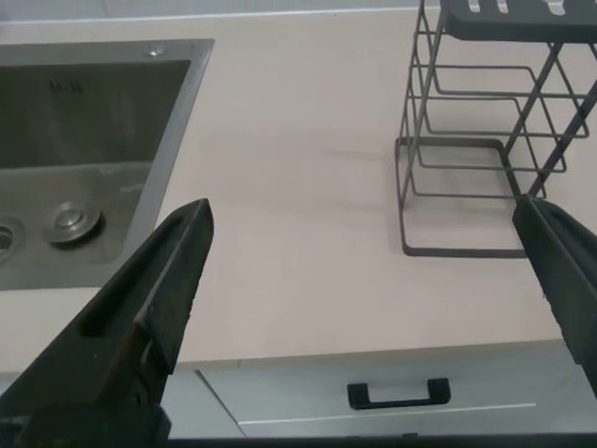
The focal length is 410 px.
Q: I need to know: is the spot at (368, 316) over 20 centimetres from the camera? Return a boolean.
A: True
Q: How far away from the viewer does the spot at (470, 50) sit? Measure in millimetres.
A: 551 millimetres.
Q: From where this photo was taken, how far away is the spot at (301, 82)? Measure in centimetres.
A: 50.6 centimetres.
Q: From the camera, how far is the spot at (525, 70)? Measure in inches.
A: 19.9 inches.
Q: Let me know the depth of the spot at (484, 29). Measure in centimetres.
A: 19.3 centimetres.
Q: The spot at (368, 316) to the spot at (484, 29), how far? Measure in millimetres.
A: 193 millimetres.
